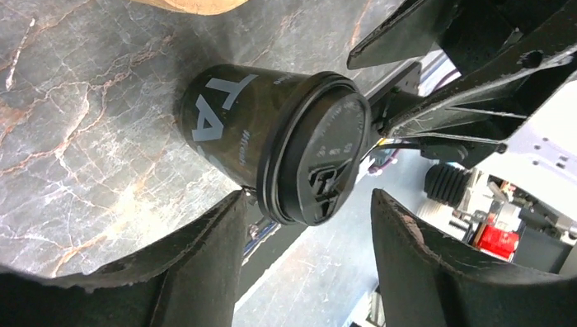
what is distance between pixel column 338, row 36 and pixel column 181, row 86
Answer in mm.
178mm

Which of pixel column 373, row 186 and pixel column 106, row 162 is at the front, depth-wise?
pixel column 106, row 162

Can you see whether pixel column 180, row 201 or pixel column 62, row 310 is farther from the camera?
pixel column 180, row 201

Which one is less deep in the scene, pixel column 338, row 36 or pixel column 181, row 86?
pixel column 181, row 86

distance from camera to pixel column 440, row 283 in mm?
66mm

